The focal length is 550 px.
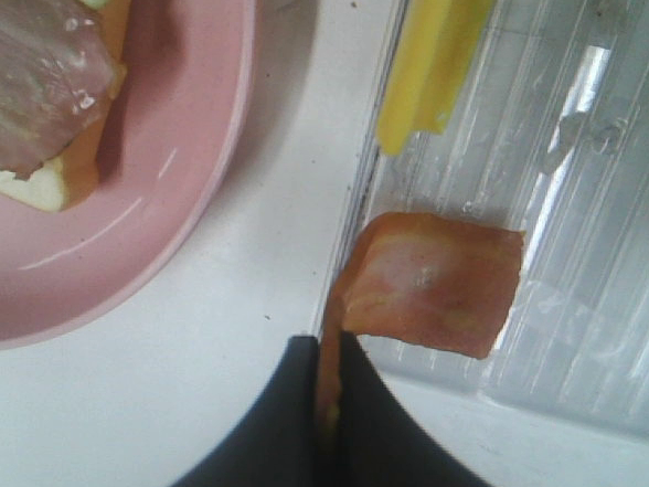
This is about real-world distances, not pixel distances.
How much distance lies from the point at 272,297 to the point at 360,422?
107mm

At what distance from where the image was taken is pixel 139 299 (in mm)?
193

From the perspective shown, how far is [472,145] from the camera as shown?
166 mm

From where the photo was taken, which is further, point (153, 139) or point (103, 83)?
point (153, 139)

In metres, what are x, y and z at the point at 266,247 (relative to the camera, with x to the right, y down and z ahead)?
(-0.019, 0.001, 0.182)

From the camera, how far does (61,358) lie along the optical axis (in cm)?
20.4

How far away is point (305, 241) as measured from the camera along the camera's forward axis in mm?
181

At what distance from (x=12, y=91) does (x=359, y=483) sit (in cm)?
12.8

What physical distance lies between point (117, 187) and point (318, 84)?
71mm

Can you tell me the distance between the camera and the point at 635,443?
0.633 feet

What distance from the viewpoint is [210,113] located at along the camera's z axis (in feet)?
0.51

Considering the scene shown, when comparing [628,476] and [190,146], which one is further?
[628,476]

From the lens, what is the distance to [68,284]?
0.581 ft

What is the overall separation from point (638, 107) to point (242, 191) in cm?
11.9

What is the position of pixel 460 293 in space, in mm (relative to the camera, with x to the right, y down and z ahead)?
(41, 15, 167)

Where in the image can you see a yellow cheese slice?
[434,53]

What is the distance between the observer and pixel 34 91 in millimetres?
138

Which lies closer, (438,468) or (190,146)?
(438,468)
